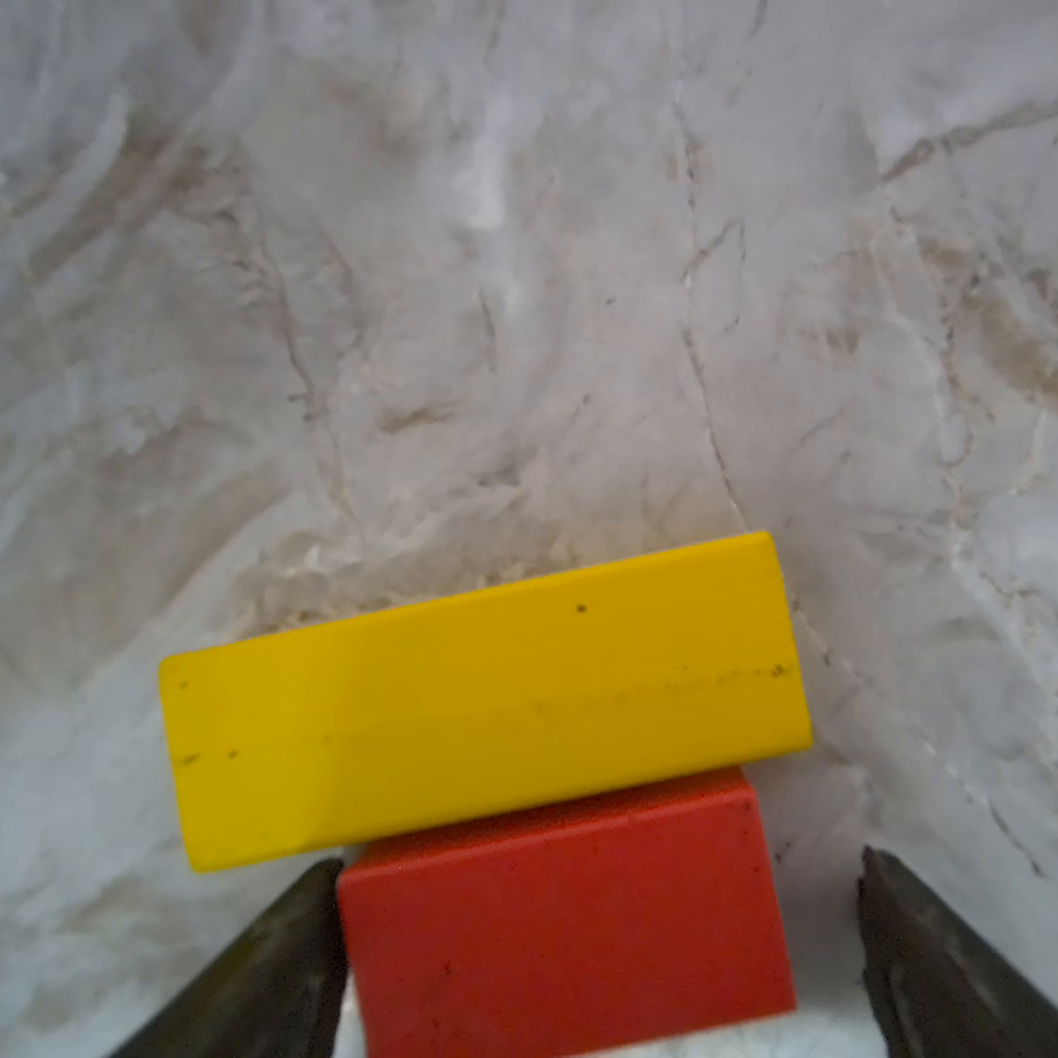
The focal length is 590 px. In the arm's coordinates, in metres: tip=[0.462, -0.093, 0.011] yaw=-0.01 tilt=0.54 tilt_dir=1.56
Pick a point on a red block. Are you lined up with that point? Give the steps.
Red block: at (573, 917)
Where the gripper would land: (603, 887)
Gap right in the picture ≈ -0.003 m
Gap up in the picture ≈ 0.004 m
Picture right, in the arm's axes = (cos(yaw), sin(yaw)) = (cos(-0.01), sin(-0.01)) = (1.000, -0.010)
Picture up, in the arm's axes = (-sin(yaw), cos(yaw)) = (0.010, 1.000)
Move = gap right × picture right + gap up × picture up = -0.003 × (1.000, -0.010) + 0.004 × (0.010, 1.000) = (-0.003, 0.004) m
Goal = tip + move = (0.462, -0.093) + (-0.003, 0.004) = (0.459, -0.089) m
Length of the move = √((-0.003)² + 0.004²) = 0.005 m
Lined up (within 0.02 m)? 0.005 < 0.02, so yes
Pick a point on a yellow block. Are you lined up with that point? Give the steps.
Yellow block: at (484, 698)
Where the gripper would land: (603, 887)
Gap right in the picture ≈ -0.016 m
Gap up in the picture ≈ 0.030 m
Picture right, in the arm's axes = (cos(yaw), sin(yaw)) = (cos(-0.01), sin(-0.01)) = (1.000, -0.010)
Picture up, in the arm's axes = (-sin(yaw), cos(yaw)) = (0.010, 1.000)
Move = gap right × picture right + gap up × picture up = -0.016 × (1.000, -0.010) + 0.030 × (0.010, 1.000) = (-0.016, 0.030) m
Goal = tip + move = (0.462, -0.093) + (-0.016, 0.030) = (0.446, -0.063) m
Length of the move = √((-0.016)² + 0.030²) = 0.034 m
Lined up (within 0.02 m)? 0.034 ≥ 0.02, so no
